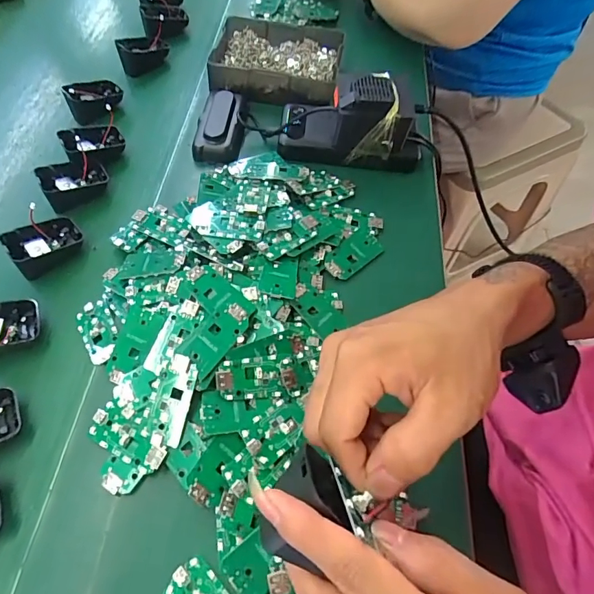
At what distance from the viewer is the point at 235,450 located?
0.321 m

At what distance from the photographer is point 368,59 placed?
698mm

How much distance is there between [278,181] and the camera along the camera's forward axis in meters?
0.446

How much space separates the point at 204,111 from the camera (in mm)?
489

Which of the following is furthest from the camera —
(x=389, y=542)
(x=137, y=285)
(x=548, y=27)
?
(x=548, y=27)

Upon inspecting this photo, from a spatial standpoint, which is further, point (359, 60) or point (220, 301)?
point (359, 60)

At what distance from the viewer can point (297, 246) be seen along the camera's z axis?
0.404 metres

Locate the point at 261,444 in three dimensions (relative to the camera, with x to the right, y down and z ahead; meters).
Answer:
(-0.027, 0.104, 0.318)

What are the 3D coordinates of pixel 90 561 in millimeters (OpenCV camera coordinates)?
(-139, 175, 288)

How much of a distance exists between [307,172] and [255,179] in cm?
5.5

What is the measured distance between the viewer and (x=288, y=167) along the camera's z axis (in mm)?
461

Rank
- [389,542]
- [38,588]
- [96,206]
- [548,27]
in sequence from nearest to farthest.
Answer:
[389,542], [38,588], [96,206], [548,27]

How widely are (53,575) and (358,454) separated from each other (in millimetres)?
226

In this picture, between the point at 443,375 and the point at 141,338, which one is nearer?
the point at 443,375

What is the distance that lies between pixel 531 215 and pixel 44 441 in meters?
1.115

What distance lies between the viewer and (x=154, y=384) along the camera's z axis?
0.327 m

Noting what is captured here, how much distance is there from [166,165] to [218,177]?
0.075 meters

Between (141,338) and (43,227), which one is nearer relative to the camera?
(141,338)

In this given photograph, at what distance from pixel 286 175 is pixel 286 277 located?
5.15 inches

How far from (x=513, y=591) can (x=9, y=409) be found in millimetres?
342

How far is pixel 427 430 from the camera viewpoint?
0.708 feet

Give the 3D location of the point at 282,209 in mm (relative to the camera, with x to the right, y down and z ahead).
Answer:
(-16, -86, 419)

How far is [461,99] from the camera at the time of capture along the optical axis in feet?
2.360
